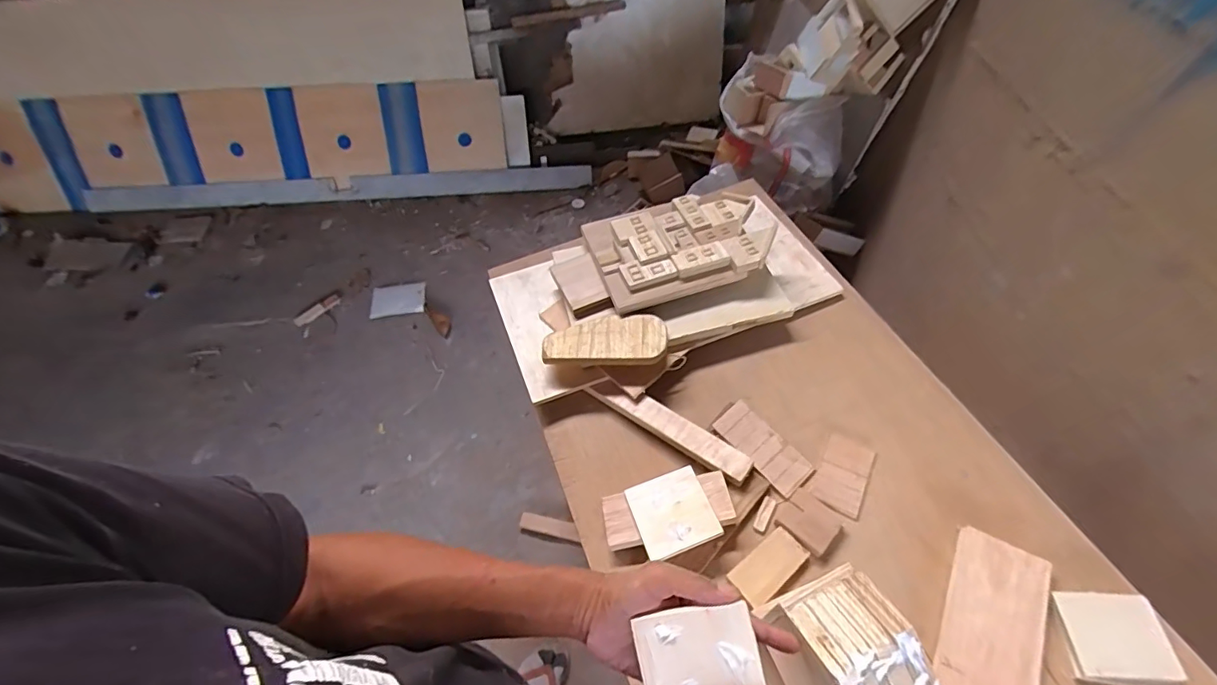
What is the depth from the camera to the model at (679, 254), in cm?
80.4
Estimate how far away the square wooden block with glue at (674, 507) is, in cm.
60.6
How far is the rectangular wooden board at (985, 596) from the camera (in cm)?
52.7
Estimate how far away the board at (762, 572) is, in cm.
58.6
